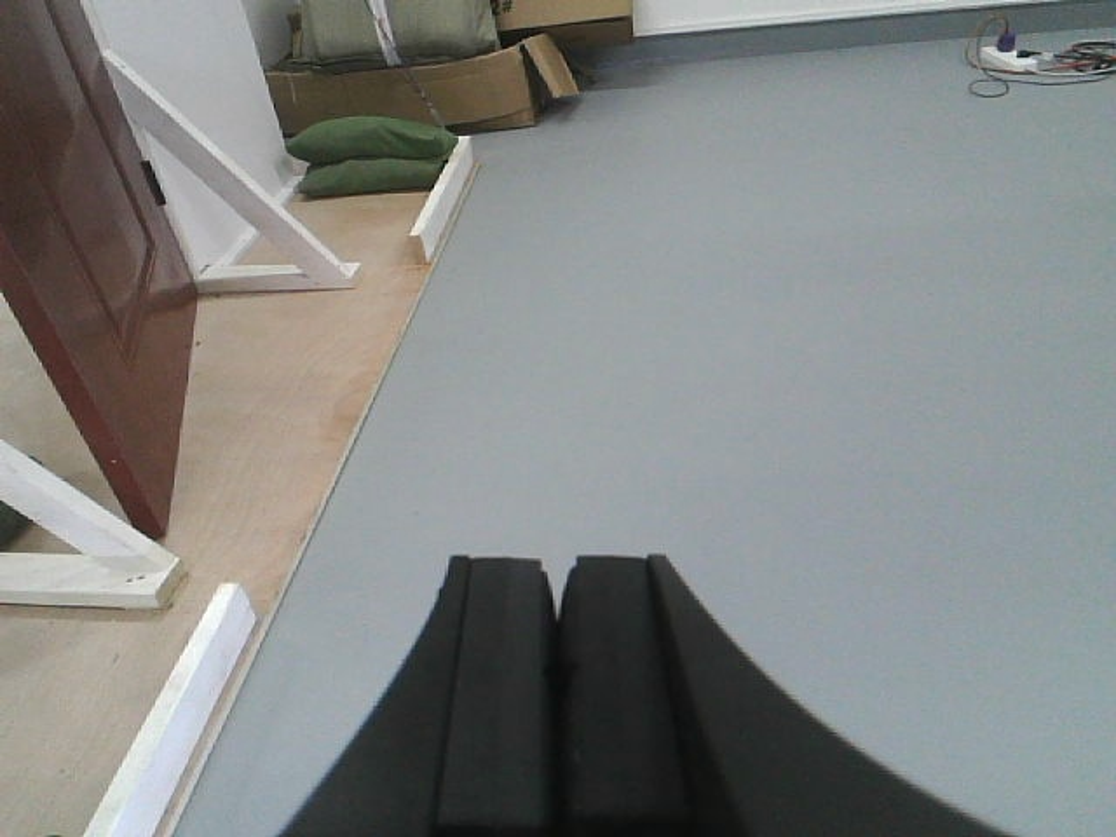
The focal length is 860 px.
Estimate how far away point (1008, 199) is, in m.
2.091
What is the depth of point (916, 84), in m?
2.798
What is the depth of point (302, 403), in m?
1.719
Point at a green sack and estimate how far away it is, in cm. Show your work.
Position in the image: (346, 138)
Edges: (288, 141), (452, 135)
Size in pixels = √((452 − 288)² + (141 − 135)²) = 164 px
Actual size ≈ 47.4 cm
Depth = focal length × actual size / size in pixels = 860 × 47.4 / 164 = 248.6 cm
